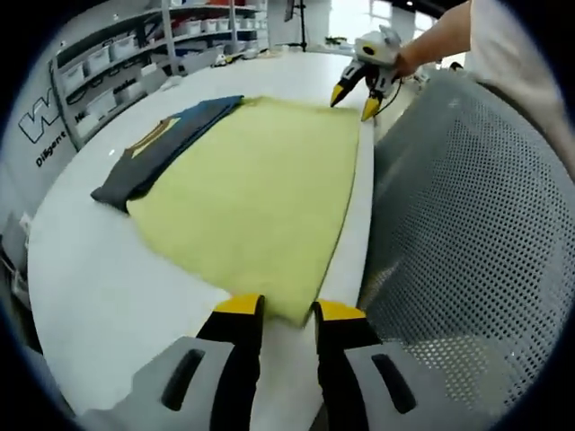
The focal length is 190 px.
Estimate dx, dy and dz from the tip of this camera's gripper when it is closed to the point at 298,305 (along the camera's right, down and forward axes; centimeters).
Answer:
(0.8, 1.5, 0.2)

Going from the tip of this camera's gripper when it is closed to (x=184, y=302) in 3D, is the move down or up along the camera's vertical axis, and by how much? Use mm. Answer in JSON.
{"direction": "down", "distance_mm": 19}

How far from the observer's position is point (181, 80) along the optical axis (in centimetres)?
72.0

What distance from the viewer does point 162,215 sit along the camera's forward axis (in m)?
0.18

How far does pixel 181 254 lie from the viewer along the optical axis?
14.9cm

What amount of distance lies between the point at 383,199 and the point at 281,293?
142 mm

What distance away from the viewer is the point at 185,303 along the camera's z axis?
124mm

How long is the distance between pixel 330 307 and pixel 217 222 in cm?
12.5

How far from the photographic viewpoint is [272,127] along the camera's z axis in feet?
0.91

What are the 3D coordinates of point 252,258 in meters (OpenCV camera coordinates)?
(-0.032, 0.035, 0.149)

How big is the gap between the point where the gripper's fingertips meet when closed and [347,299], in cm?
4.7

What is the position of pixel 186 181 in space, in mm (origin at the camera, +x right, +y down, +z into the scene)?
(-128, -41, 207)

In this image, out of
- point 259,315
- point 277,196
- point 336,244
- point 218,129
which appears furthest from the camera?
point 218,129

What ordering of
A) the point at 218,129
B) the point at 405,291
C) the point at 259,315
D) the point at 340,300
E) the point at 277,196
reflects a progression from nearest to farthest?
1. the point at 259,315
2. the point at 405,291
3. the point at 340,300
4. the point at 277,196
5. the point at 218,129

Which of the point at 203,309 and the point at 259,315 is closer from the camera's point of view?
the point at 259,315

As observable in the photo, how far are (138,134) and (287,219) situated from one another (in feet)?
1.53

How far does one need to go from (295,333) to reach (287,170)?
0.544 ft

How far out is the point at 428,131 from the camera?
14.9 centimetres

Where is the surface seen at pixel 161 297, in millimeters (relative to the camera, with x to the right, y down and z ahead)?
(-111, 71, 124)

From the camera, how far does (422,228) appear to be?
0.12 m

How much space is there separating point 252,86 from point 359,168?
443mm

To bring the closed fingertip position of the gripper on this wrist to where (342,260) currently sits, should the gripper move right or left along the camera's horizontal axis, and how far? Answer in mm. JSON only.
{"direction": "right", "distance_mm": 45}

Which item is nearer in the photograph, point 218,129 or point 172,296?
point 172,296

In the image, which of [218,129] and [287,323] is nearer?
[287,323]

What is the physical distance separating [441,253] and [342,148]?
189mm

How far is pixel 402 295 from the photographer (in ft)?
0.35

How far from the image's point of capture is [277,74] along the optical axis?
569mm
